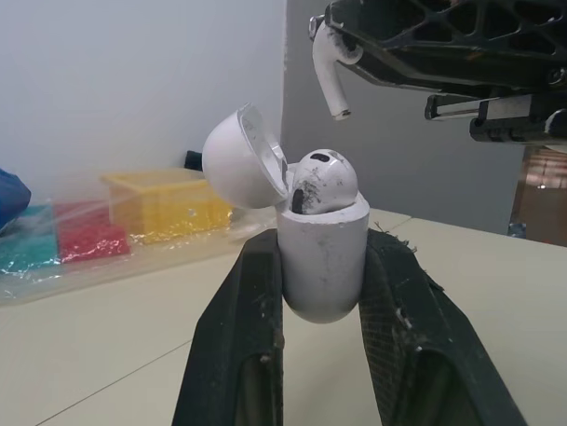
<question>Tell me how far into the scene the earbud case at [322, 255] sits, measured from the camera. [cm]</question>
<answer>7.5 cm</answer>
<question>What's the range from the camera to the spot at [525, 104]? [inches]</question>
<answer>3.8 in</answer>
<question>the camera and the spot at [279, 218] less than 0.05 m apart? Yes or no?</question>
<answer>No</answer>
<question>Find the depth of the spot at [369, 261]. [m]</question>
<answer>0.080 m</answer>
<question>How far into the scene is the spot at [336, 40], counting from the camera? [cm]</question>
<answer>8.0 cm</answer>
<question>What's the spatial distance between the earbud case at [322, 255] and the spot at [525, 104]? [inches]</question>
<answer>2.9 in</answer>
